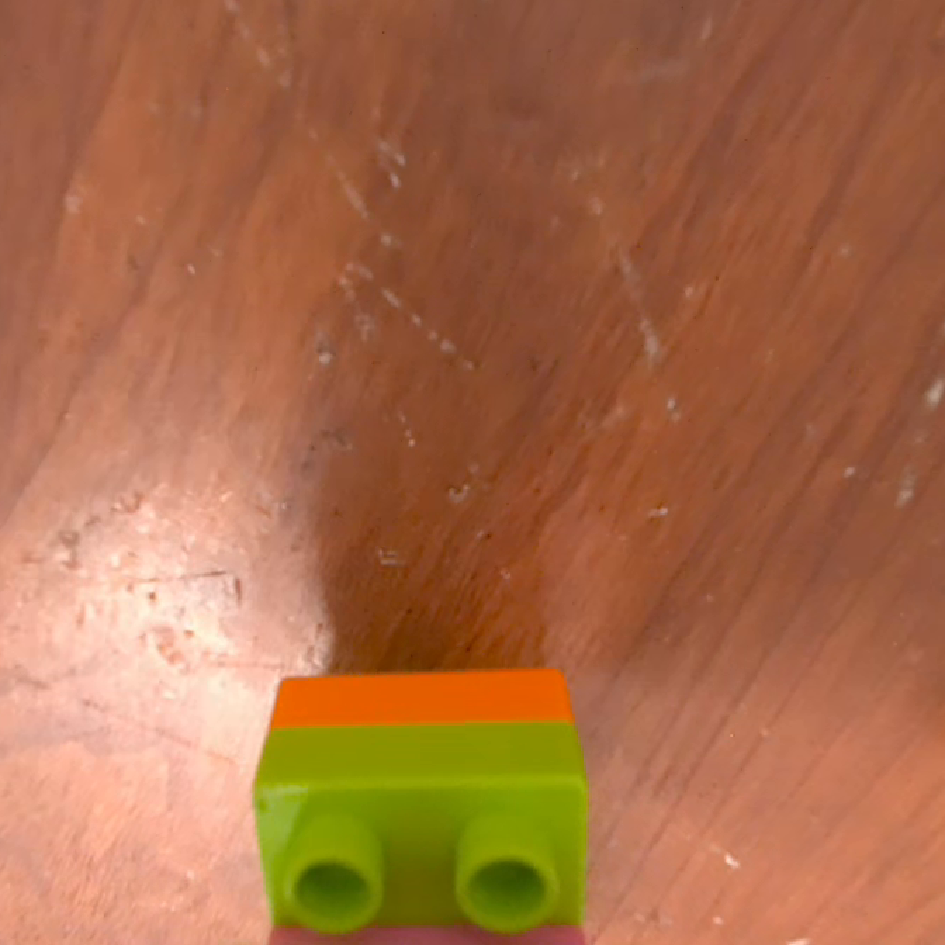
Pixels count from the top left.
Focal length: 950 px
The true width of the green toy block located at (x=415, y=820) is 20 mm.
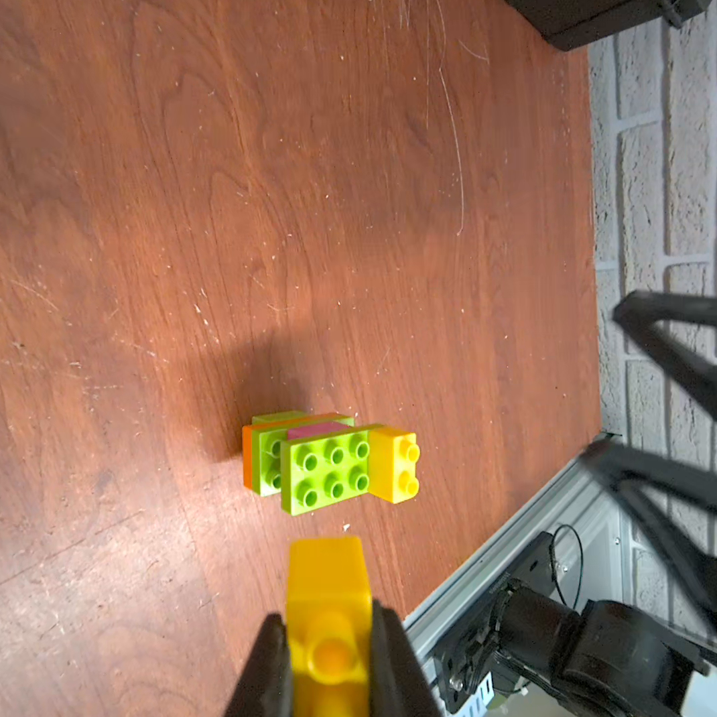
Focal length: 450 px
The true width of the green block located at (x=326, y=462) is 32 mm.
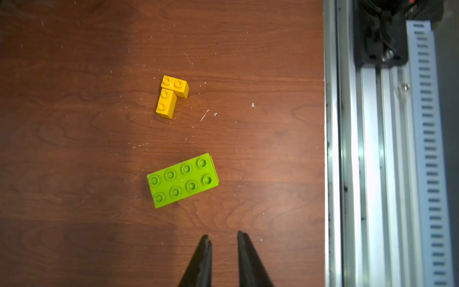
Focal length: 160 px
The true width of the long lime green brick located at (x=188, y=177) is 35 mm.
